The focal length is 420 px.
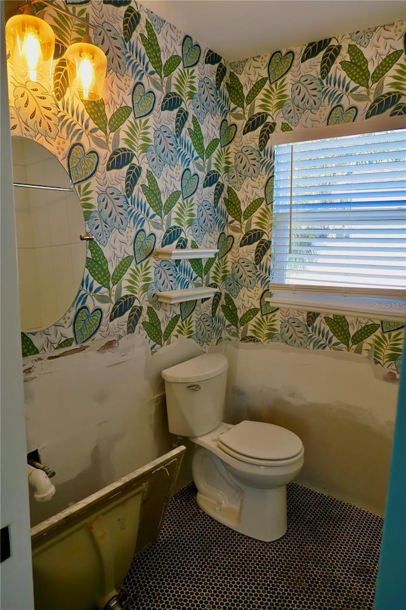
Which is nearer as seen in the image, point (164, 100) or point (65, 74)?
point (65, 74)

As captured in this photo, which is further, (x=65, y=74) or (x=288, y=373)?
(x=288, y=373)

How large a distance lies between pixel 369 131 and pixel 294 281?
2.85 ft

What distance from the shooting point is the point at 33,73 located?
1439mm

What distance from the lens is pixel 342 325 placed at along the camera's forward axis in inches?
90.9

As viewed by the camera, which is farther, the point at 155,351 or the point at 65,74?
the point at 155,351

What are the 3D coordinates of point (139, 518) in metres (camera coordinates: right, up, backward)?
(-0.26, -0.86, -1.68)

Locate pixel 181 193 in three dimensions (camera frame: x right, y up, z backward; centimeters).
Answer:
(-12, 60, -225)

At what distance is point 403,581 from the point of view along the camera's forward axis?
0.56 meters

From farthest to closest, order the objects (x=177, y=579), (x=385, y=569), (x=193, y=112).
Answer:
(x=193, y=112)
(x=177, y=579)
(x=385, y=569)

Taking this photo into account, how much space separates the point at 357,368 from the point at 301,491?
84 centimetres

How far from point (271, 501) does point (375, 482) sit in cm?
64

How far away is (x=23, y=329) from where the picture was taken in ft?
4.95

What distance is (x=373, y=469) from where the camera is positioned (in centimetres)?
230

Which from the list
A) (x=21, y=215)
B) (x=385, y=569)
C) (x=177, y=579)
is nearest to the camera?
(x=385, y=569)

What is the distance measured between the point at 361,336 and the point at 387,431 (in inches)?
20.7

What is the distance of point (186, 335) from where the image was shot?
94.5 inches

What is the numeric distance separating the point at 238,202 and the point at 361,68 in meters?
0.94

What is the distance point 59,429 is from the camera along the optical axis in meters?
1.70

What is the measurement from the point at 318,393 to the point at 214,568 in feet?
3.52

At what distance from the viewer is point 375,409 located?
2260mm

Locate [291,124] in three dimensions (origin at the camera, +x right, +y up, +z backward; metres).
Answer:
(0.49, 1.00, -2.32)

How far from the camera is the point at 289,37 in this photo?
2.12m
